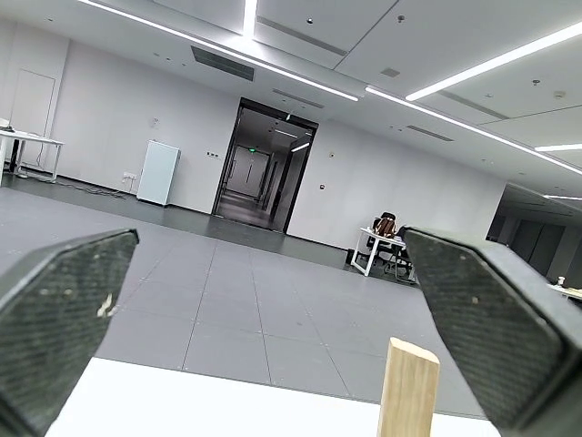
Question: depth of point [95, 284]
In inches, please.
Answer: Looks like 2.9 inches.

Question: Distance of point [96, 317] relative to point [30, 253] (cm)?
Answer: Straight line: 2.4 centimeters.

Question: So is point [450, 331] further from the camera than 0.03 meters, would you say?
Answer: yes

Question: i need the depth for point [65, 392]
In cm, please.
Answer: About 6.0 centimeters from the camera.

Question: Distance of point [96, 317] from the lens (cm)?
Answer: Roughly 7.4 centimeters from the viewpoint.

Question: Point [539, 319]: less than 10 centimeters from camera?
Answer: yes

